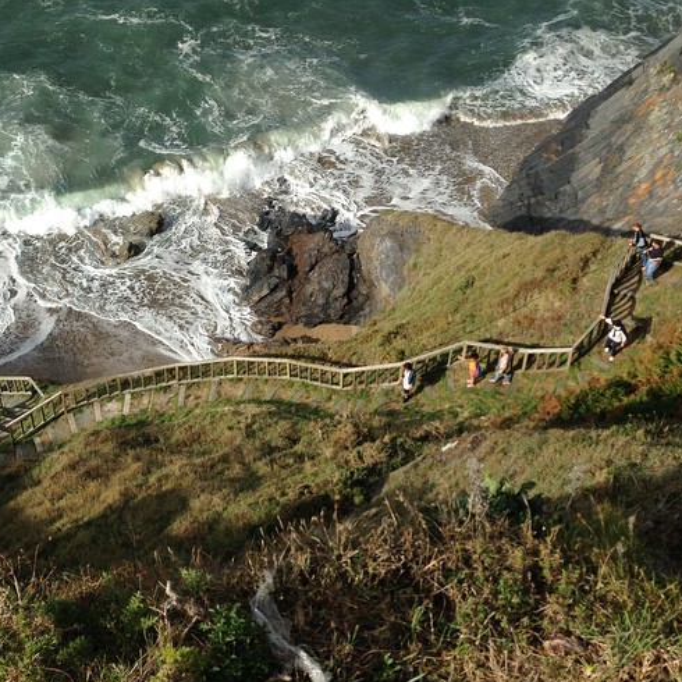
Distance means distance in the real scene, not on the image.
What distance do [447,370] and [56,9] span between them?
1643 inches

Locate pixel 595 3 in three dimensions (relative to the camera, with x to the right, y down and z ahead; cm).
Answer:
(1696, -2254, 5187)

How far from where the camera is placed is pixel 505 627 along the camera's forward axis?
958 centimetres

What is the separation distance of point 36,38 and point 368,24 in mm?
21133

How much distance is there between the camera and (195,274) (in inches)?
1443

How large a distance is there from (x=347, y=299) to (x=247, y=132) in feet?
52.4

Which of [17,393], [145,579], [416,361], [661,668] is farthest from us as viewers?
[17,393]

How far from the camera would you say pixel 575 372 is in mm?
21294

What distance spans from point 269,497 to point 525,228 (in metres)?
19.7

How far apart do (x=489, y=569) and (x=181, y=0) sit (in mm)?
50288

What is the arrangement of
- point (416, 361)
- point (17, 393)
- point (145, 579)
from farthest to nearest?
point (17, 393), point (416, 361), point (145, 579)

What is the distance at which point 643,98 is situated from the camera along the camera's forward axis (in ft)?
103

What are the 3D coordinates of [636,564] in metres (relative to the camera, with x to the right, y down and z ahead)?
(3.62, 2.73, 9.79)

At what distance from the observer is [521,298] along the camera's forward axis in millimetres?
24611

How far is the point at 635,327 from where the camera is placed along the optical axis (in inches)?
846

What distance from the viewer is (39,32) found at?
4892 cm

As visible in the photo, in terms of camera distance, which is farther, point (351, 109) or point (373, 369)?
point (351, 109)

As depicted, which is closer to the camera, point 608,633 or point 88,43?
point 608,633

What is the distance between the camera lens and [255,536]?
53.2 ft

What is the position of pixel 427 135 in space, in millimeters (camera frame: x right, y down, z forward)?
(4912, -11603, 44093)

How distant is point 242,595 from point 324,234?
26.9 m

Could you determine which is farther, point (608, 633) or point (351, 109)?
point (351, 109)

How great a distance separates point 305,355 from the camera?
26.6 m
